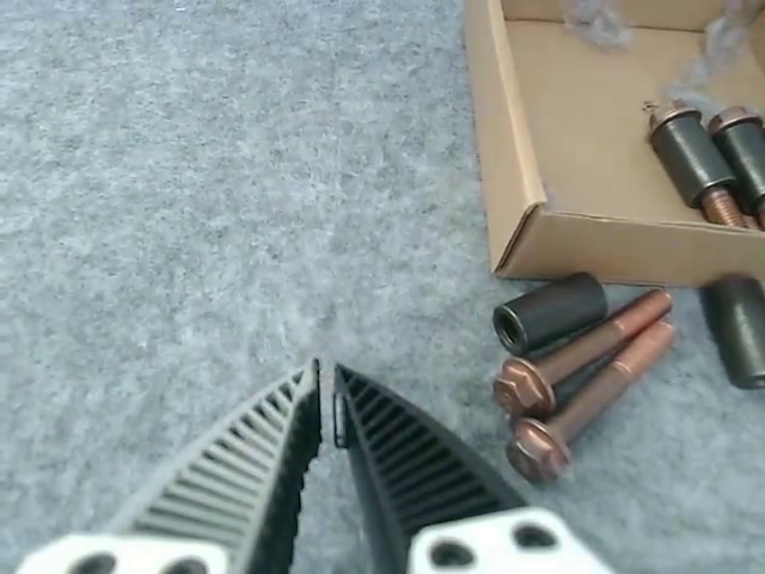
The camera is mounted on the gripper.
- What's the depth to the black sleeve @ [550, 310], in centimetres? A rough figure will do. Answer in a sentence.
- From the lens, the black sleeve @ [550, 310] is about 18 centimetres away.
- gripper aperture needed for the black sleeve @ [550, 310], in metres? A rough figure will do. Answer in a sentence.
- The black sleeve @ [550, 310] is roughly 0.02 metres across.
